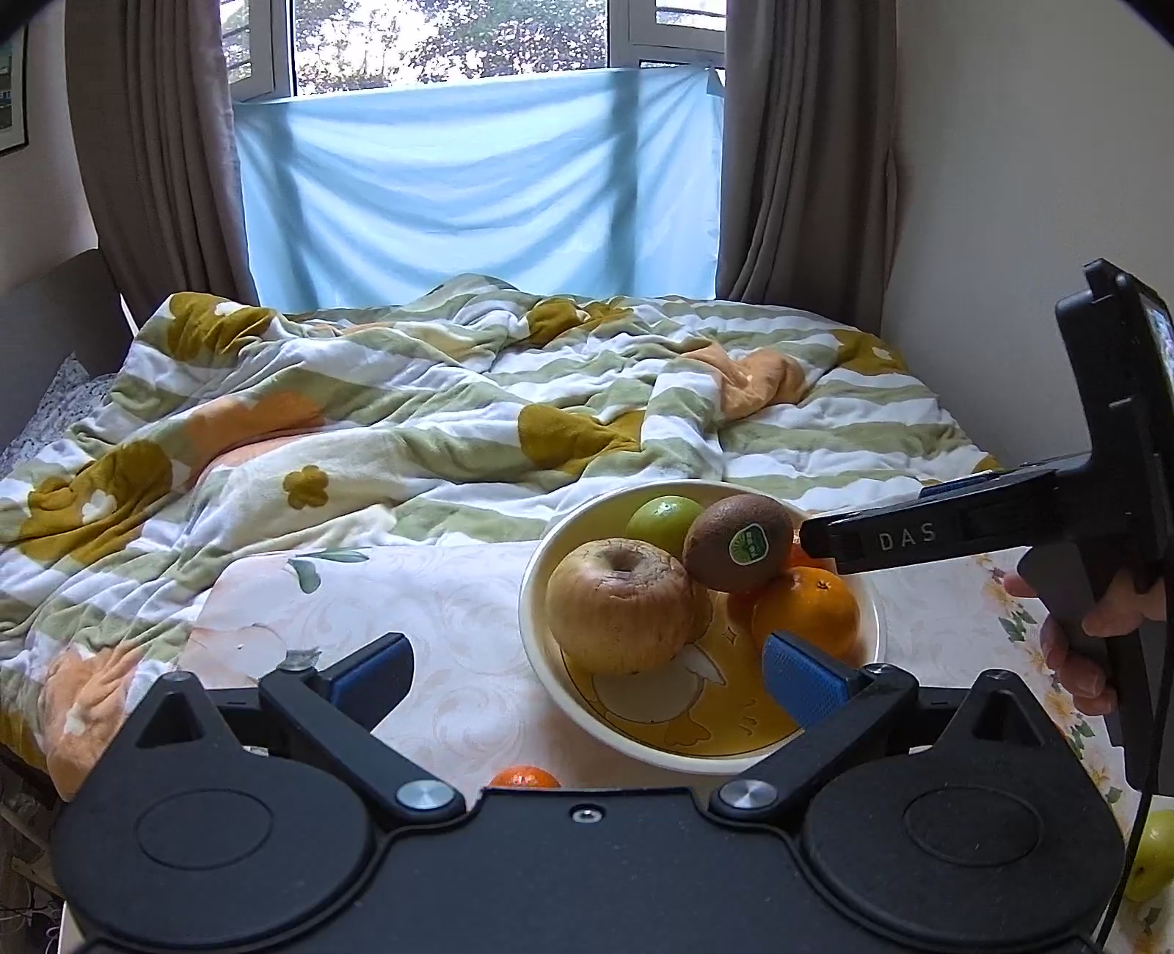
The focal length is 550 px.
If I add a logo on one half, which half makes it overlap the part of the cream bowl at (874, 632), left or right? right
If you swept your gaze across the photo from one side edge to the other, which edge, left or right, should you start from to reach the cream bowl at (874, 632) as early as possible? right
